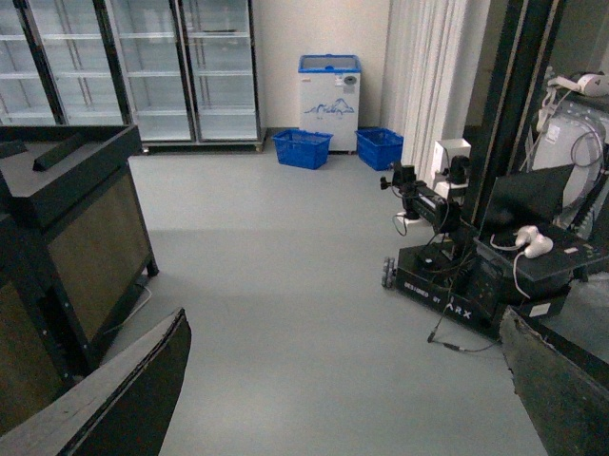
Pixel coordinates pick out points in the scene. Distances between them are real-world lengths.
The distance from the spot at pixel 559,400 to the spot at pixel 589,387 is 1.0 cm.
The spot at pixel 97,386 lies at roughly 7.1 cm from the camera.
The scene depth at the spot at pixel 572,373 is 7.4 cm.
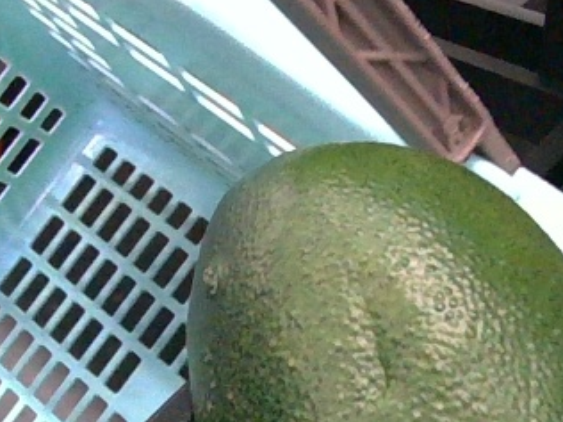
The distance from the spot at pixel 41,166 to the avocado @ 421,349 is 36.2 cm.
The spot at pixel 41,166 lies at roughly 40.0 cm from the camera.
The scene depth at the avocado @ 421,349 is 7.0 cm.
